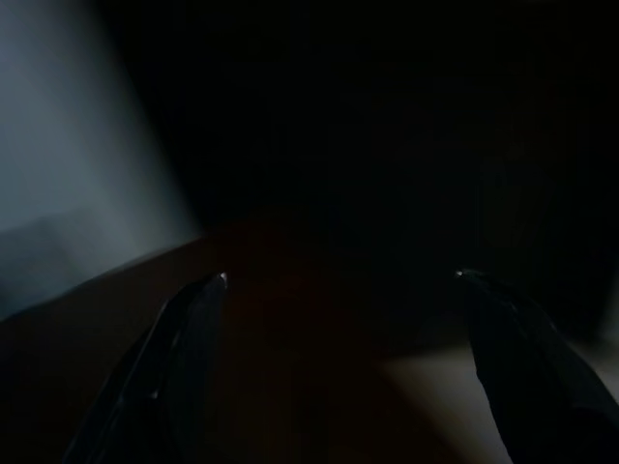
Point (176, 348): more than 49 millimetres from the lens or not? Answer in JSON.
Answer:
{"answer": true}
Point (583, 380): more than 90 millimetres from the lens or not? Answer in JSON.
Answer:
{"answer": false}
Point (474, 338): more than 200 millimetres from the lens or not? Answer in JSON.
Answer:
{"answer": false}
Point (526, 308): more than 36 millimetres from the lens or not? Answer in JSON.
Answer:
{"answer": true}
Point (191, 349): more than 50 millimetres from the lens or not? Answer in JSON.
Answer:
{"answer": true}
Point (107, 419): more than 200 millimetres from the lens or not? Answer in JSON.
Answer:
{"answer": false}
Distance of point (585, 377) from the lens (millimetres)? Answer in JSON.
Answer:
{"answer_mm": 69}
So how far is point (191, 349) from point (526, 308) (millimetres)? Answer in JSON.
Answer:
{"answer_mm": 72}
